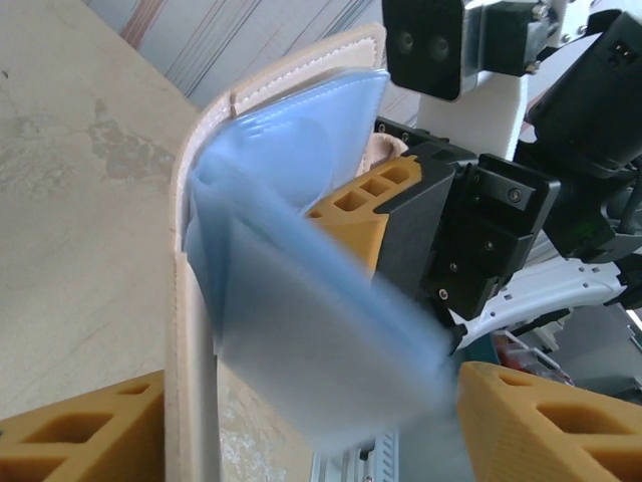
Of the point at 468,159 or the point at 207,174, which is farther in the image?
the point at 468,159

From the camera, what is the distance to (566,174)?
0.708ft

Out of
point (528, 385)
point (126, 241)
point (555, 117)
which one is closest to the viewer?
point (528, 385)

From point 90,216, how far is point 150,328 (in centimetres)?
11.9

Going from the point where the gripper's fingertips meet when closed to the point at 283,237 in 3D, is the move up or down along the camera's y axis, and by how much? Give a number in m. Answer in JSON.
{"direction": "up", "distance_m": 0.034}

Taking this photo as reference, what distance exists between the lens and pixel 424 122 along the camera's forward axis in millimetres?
184

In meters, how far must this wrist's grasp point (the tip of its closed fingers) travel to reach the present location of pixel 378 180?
0.078

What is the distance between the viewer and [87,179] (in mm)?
376

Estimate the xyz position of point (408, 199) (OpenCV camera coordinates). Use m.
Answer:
(0.032, -0.013, 0.135)

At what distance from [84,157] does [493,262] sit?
39.2 centimetres

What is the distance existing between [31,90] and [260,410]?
0.388m

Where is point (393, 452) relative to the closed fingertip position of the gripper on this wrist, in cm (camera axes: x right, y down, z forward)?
(9.2, 22.5, 37.8)

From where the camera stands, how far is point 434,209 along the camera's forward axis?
146 millimetres

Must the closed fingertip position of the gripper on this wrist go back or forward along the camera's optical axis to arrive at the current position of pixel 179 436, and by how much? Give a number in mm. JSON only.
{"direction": "back", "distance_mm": 34}

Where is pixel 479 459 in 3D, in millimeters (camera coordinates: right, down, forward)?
(35, 47, 83)

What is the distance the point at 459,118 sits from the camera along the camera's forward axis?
17.4 centimetres

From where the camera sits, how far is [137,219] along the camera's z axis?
1.293 ft

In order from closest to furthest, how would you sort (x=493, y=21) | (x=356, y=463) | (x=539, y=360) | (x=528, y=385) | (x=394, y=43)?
1. (x=528, y=385)
2. (x=493, y=21)
3. (x=394, y=43)
4. (x=356, y=463)
5. (x=539, y=360)

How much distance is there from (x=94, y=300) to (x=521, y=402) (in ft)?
1.081

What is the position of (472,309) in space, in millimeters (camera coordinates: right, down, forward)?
(68, 31, 169)

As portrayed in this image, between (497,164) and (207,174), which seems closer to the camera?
(207,174)

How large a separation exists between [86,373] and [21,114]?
0.254 m

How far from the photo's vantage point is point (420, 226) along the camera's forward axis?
0.474ft

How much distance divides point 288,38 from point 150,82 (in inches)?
8.41

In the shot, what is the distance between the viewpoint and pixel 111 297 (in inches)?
12.90

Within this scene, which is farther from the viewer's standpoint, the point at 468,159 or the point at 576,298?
the point at 576,298

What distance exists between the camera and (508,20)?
135 millimetres
